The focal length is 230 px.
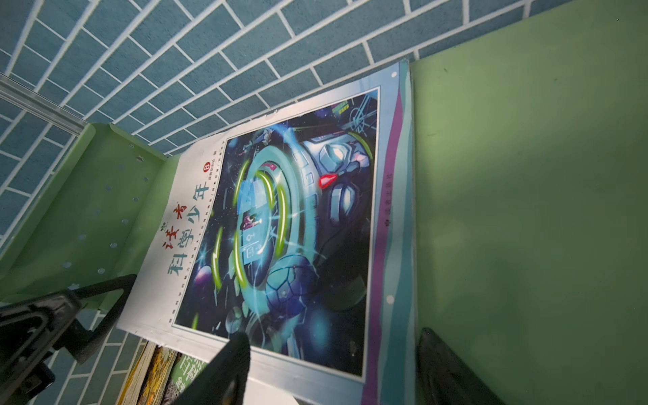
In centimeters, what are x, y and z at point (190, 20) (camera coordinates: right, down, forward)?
(-20.1, -26.0, 33.0)

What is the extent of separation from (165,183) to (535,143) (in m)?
0.38

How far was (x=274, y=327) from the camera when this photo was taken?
130mm

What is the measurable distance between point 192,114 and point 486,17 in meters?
0.54

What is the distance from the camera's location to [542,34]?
12.9 centimetres

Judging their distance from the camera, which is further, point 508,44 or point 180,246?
point 180,246

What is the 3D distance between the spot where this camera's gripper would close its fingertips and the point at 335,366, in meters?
0.02

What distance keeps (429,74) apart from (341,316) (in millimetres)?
155

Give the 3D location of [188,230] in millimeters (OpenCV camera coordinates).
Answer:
(-132, 16, 214)

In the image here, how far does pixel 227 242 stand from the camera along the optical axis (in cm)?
17.9

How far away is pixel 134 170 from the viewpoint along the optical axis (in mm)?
308

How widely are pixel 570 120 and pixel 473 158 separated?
0.137ft

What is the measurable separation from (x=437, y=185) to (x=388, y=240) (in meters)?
0.04

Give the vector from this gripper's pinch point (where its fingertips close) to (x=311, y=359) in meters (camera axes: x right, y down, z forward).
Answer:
(-0.008, 0.018, 0.019)

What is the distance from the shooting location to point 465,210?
113 mm

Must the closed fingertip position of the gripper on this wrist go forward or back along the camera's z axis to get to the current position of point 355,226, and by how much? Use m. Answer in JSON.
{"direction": "forward", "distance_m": 0.036}

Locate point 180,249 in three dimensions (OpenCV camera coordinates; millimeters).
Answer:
(-136, 32, 209)

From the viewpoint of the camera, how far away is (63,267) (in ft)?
0.80

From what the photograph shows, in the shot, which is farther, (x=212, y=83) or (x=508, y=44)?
(x=212, y=83)

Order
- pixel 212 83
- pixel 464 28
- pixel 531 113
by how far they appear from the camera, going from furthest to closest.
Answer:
pixel 212 83 > pixel 464 28 > pixel 531 113

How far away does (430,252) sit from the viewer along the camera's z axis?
0.11 meters

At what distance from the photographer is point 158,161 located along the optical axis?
1.088ft

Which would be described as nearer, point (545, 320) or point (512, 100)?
point (545, 320)

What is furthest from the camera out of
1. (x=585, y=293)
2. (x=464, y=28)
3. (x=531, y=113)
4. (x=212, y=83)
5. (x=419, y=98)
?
(x=212, y=83)

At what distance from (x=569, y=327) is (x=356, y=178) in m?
0.11

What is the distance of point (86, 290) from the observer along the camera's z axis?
20.3 cm

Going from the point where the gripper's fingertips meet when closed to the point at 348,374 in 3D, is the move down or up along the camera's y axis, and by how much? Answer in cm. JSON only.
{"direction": "down", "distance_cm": 1.8}
